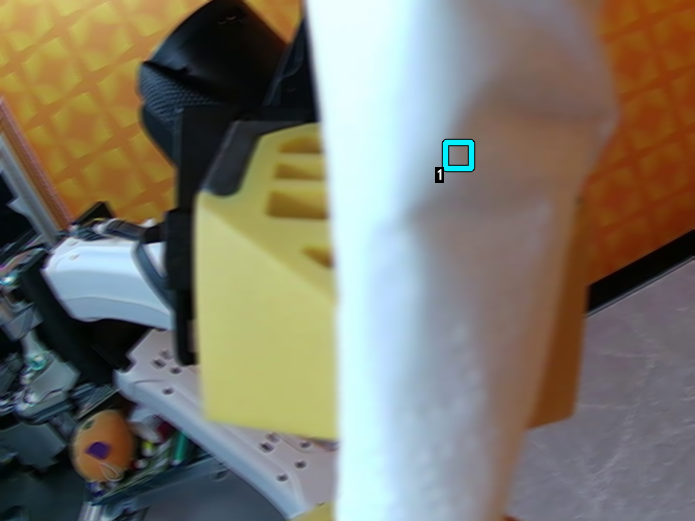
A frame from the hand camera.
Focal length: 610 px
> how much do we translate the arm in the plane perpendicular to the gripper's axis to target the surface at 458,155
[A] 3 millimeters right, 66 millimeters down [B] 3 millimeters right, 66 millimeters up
B
